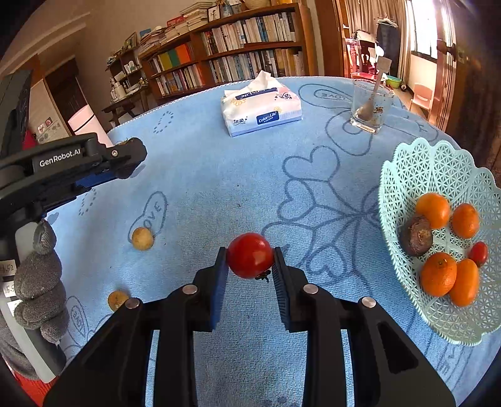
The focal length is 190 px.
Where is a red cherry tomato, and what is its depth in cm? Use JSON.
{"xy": [249, 255], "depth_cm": 10.7}
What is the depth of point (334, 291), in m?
0.135
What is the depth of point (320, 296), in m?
0.069
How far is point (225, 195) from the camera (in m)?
0.223
